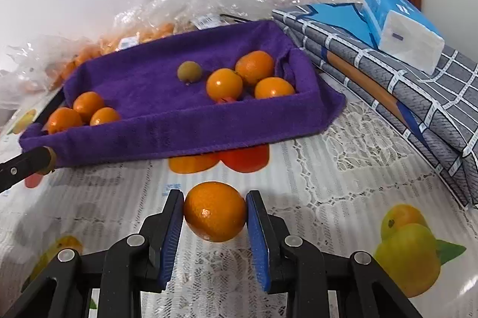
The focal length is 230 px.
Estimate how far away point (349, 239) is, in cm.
11.3
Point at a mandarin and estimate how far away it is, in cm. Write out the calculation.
Position in the image: (215, 211)
Edges: (215, 181), (215, 242)
Apparent size = 242 - 181 = 61 px
Real size ≈ 3.0 cm
Distance from the camera = focal length * real size / apparent size = 230 * 3.0 / 61 = 11.3 cm
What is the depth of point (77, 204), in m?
0.175
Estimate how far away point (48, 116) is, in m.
0.268
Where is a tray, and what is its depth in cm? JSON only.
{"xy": [172, 134], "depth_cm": 18.2}
